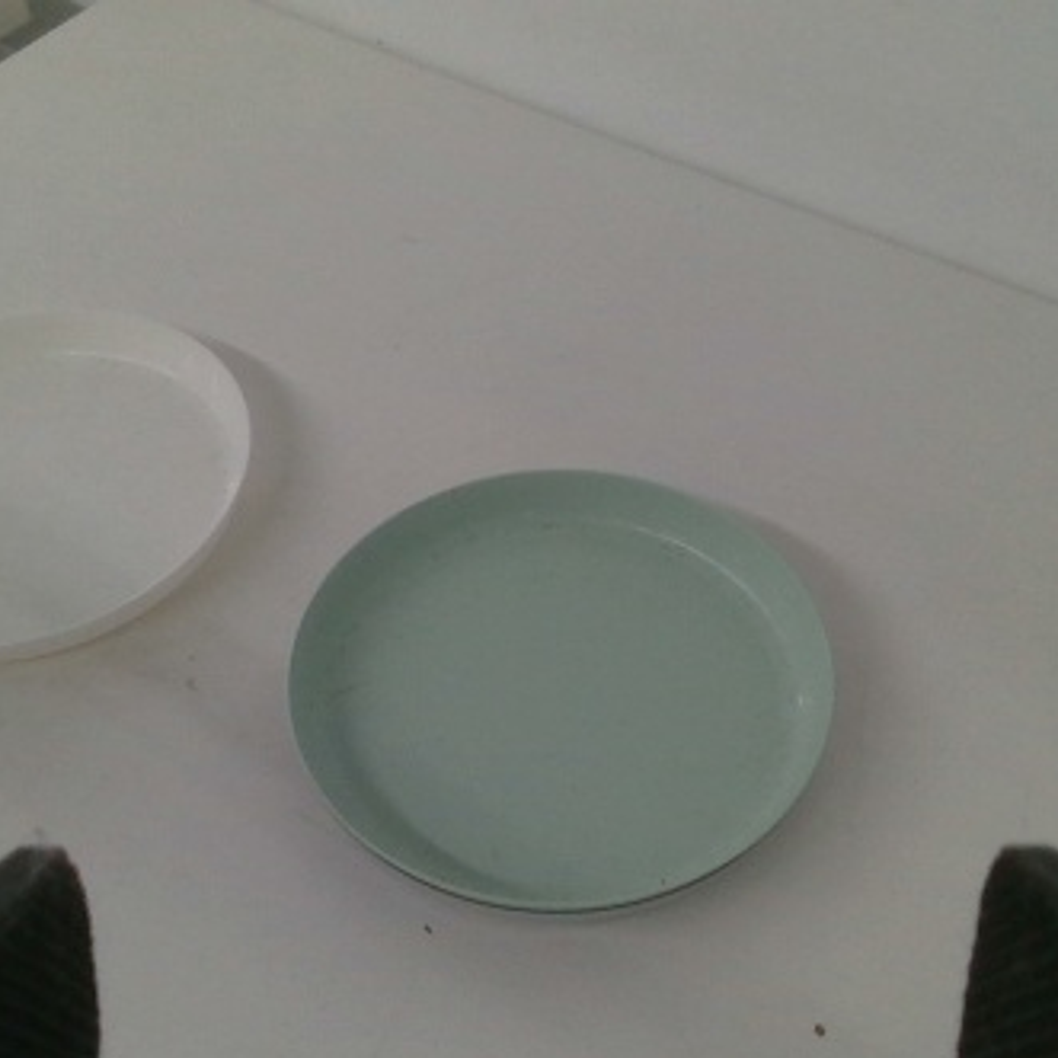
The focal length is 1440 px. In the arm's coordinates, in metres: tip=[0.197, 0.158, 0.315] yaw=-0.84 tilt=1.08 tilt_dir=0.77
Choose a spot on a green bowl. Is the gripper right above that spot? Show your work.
Green bowl: pixel (548, 692)
Spot straight below the gripper: below the picture
Offset right in the picture ≈ 0.004 m
Offset up in the picture ≈ 0.255 m
Picture right, in the arm's axes = (cos(yaw), sin(yaw)) = (cos(-0.84), sin(-0.84)) = (0.667, -0.745)
Picture up, in the arm's axes = (-sin(yaw), cos(yaw)) = (0.745, 0.667)
Move = offset right * picture right + offset up * picture up = 0.004 * (0.667, -0.745) + 0.255 * (0.745, 0.667) = (0.193, 0.167) m
Goal = tip + move = (0.197, 0.158) + (0.193, 0.167) = (0.390, 0.325) m
Distance to move = sqrt(0.193^2 + 0.167^2) = 0.255 m
Lined up (within 0.02 m)? 0.255 >= 0.02, so no
